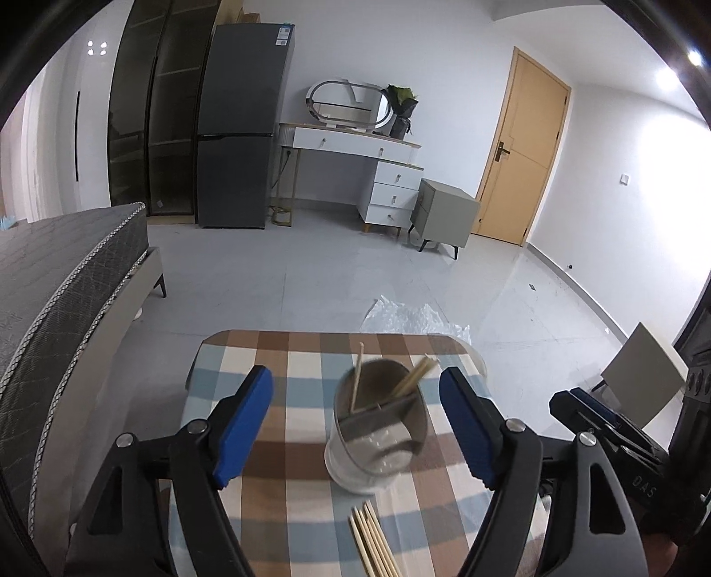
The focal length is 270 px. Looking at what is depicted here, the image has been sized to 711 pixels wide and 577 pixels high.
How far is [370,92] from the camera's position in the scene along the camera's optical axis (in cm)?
162.3

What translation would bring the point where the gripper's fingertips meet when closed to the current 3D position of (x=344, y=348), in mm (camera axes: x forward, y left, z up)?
(418, 21, -57)

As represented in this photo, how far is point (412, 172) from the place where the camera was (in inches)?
67.47

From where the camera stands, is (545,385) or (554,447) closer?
(554,447)

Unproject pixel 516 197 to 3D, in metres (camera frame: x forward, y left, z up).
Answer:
(2.404, -1.727, 1.129)

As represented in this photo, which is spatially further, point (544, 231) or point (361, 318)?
point (544, 231)

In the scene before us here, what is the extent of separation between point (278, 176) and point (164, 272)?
3.858 feet

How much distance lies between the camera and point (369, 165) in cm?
183.8

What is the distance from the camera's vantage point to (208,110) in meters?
1.130

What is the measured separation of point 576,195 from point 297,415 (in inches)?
124.41

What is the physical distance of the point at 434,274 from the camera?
1.670 meters

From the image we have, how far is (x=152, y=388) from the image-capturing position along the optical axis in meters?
0.683

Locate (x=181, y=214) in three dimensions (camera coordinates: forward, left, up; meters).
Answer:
(1.588, 1.226, 0.625)

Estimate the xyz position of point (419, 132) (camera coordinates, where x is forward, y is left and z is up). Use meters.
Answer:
(1.894, -0.529, 1.404)

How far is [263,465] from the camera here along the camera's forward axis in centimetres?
32.6

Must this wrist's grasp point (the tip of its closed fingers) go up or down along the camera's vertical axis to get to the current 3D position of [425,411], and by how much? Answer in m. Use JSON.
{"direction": "down", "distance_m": 0.094}

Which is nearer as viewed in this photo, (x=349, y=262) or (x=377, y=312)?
(x=377, y=312)

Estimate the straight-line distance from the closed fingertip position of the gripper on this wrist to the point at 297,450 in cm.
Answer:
30.5

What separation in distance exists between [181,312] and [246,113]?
1163mm

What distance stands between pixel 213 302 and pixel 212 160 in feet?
3.082

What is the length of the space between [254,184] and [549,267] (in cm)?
296.6

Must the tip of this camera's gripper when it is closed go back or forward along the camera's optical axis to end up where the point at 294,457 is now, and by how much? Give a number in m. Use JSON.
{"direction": "forward", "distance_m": 0.218}

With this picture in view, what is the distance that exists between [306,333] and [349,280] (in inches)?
35.11

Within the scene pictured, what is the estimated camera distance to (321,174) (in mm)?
2074

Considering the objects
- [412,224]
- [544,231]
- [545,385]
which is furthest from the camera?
[544,231]

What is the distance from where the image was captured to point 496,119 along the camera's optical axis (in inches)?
72.99

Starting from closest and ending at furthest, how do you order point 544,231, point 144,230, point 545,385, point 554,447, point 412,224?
point 554,447
point 144,230
point 545,385
point 412,224
point 544,231
